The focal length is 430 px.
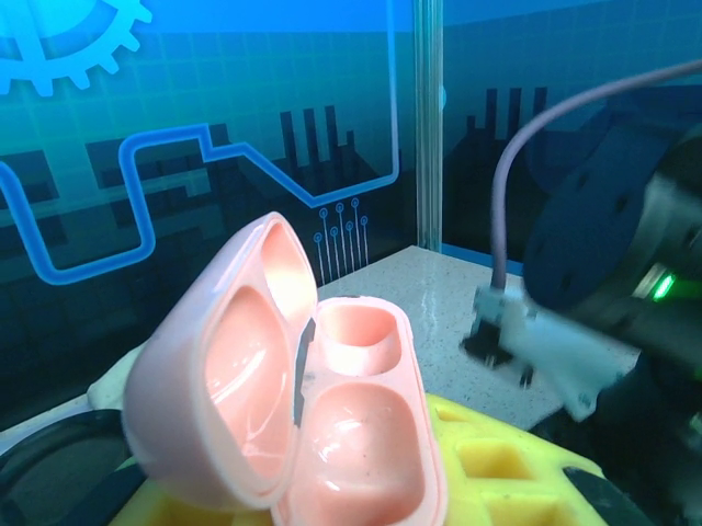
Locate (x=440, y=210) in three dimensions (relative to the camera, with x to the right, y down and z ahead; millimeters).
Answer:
(186, -107, 888)

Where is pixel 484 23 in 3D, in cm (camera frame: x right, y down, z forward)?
(22.1, -39.7, 70.3)

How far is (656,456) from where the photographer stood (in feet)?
0.531

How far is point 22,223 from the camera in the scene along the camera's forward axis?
0.451 metres

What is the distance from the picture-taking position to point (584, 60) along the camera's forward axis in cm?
61.5

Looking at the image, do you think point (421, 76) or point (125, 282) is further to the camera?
point (421, 76)

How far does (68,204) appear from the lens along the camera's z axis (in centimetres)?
47.6

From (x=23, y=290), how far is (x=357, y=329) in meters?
0.522

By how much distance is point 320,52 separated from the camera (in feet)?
2.136

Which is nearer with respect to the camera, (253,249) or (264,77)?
(253,249)

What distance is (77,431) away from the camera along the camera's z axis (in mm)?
436

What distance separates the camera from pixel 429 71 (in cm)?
78.0

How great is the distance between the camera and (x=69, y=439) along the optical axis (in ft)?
1.414

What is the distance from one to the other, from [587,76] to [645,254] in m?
0.637

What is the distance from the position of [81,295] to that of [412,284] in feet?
1.590

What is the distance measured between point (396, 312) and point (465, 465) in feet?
0.104

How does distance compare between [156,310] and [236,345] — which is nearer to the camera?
[236,345]
